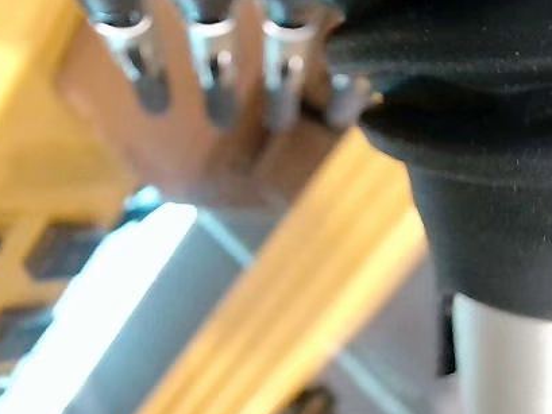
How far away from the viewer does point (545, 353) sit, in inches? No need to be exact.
I'd say 4 inches.
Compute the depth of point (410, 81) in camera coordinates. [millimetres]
About 77 millimetres from the camera.
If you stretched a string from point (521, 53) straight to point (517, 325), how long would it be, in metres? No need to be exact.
I'd say 0.06 metres.
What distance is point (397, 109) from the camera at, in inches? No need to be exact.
3 inches.
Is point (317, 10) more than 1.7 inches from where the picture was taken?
Yes
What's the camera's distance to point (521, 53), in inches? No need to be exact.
The camera is 2 inches from point (521, 53).
